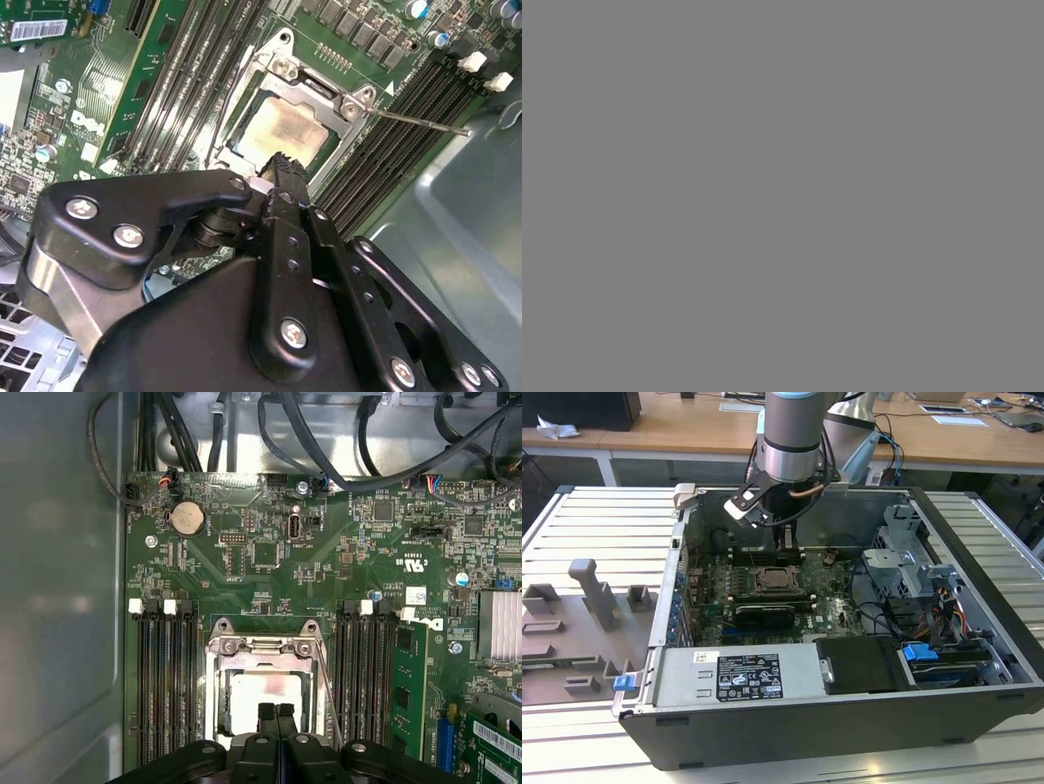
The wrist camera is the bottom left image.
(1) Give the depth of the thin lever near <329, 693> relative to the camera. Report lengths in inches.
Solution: 8.0 inches.
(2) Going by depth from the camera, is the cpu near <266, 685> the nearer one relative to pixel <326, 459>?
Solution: No.
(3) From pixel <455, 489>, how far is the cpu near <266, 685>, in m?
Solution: 0.172 meters.
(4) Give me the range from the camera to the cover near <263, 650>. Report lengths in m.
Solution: 0.199 meters.
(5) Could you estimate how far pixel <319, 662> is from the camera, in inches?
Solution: 8.0 inches.
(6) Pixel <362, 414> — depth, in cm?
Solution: 20.9 centimeters.
